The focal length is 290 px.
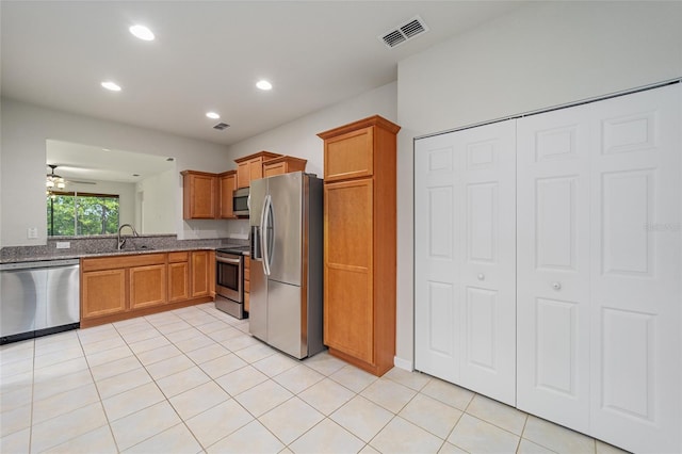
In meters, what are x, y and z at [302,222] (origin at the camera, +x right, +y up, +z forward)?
(-0.39, 0.05, 2.84)

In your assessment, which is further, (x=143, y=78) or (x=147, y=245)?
(x=147, y=245)

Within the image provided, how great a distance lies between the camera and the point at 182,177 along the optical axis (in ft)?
17.1

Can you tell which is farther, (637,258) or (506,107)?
(506,107)

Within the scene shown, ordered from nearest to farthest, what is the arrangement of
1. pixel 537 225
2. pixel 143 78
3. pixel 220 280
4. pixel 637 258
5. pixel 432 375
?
1. pixel 637 258
2. pixel 537 225
3. pixel 432 375
4. pixel 143 78
5. pixel 220 280

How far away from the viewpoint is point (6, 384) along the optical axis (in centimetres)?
241

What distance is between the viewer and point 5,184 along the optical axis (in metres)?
3.60

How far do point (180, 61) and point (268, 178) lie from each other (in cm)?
138

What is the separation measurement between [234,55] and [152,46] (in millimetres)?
694

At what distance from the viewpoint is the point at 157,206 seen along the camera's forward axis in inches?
252

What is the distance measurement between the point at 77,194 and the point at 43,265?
3.68 metres

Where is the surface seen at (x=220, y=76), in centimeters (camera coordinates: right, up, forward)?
(-131, 164, 311)

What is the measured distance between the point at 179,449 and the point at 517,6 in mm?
3722

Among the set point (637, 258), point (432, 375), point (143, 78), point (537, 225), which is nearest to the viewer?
point (637, 258)

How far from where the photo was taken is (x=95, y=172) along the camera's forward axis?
6426mm

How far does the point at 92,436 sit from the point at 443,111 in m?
3.47

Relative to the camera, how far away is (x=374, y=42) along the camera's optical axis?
252 centimetres

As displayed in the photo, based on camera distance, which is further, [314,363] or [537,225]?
[314,363]

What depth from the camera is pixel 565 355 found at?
75.1 inches

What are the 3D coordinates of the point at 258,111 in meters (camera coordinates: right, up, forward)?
(-1.18, 1.65, 4.09)

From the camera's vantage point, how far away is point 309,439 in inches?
70.8

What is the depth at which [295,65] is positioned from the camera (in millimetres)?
2912

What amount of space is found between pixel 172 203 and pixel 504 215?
215 inches
